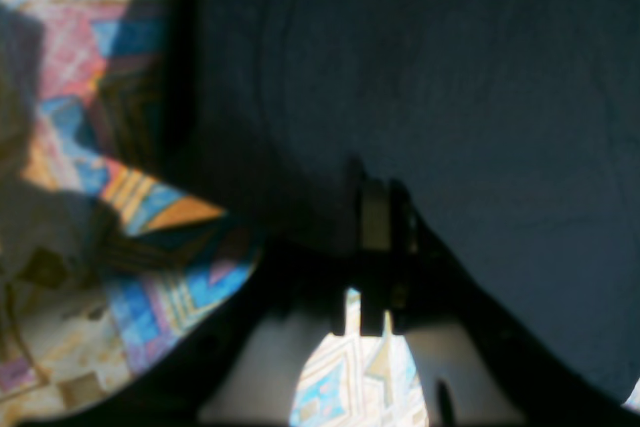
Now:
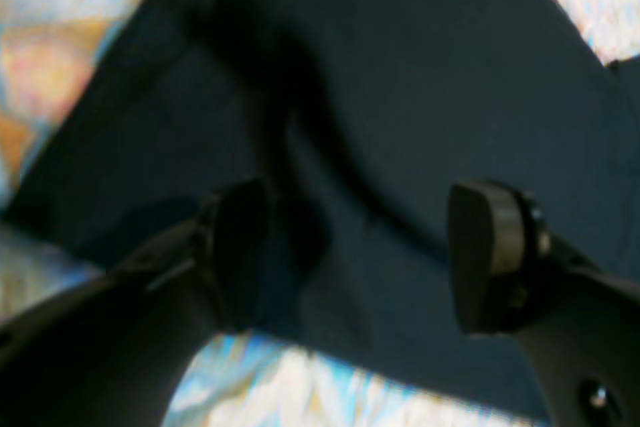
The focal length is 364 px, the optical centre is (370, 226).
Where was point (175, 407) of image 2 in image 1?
hidden
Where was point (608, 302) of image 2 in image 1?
on the gripper
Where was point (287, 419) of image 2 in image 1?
[359, 358]
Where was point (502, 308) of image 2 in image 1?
on the gripper
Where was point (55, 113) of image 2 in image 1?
out of view
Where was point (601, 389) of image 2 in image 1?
on the gripper
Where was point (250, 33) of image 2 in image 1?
out of view
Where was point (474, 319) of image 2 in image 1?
on the gripper
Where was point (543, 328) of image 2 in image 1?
on the gripper
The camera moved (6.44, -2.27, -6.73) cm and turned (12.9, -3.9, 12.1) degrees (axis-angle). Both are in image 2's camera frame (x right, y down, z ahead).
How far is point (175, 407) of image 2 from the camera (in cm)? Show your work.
Same point in image 1: hidden, so can't triangulate
Estimated depth ~ 16.5 cm
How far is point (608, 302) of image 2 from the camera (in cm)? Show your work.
Same point in image 1: it moves with the camera, so can't triangulate
Estimated depth ~ 6.5 cm
